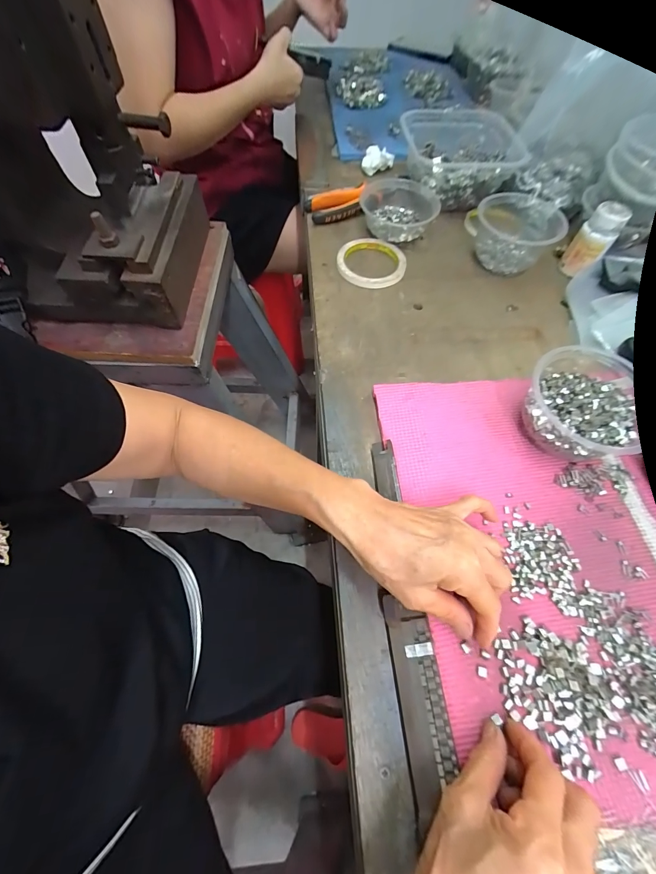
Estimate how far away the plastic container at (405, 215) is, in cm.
53.8
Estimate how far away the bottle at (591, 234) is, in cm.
47.3
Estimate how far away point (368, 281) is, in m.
0.49
